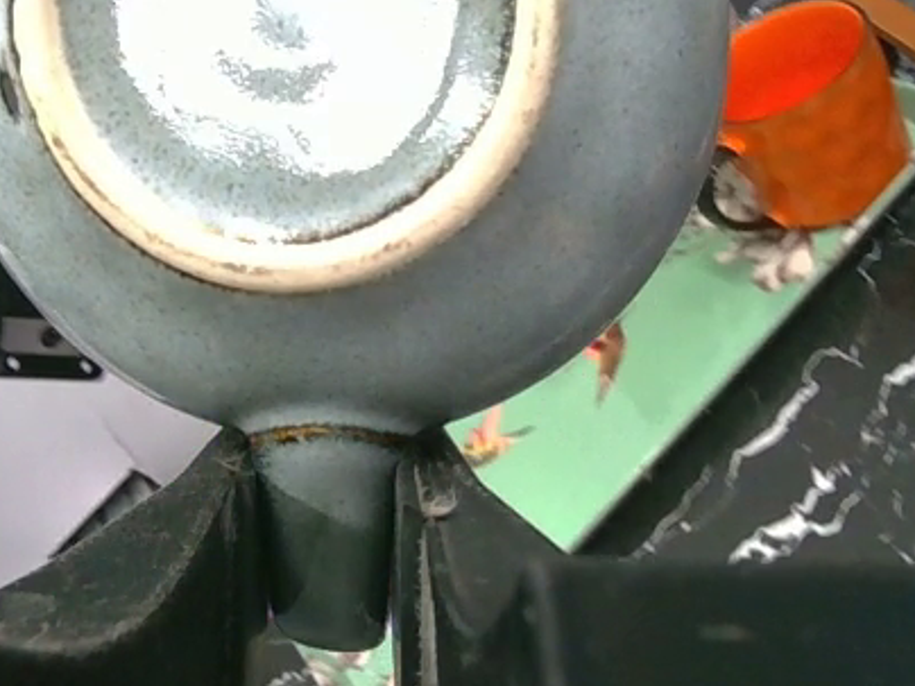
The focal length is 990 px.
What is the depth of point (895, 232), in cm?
48.8
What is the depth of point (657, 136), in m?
0.099
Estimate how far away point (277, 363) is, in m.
0.103
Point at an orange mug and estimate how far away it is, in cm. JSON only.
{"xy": [811, 141], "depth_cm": 46.7}
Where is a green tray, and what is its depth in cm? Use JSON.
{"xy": [592, 435], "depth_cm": 52.1}
